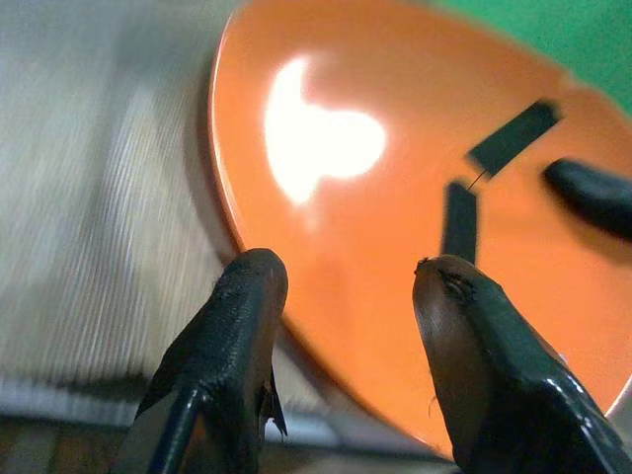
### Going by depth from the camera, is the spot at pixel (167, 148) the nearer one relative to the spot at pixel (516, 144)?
Yes

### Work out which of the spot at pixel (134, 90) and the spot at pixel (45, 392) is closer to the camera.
The spot at pixel (45, 392) is nearer the lens.

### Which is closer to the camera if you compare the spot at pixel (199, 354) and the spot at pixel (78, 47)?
Closer: the spot at pixel (199, 354)

